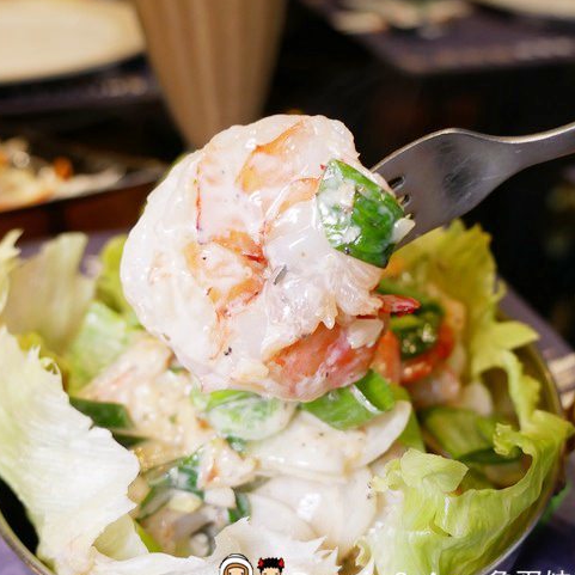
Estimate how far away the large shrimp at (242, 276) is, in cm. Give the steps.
Endpoints: (282, 114), (282, 400)
Real size ≈ 6.7 cm
Size in pixels = 400 - 114 = 286 px
Focal length ≈ 720 px
Depth = focal length · real size / size in pixels = 720 · 6.7 / 286 = 16.9 cm
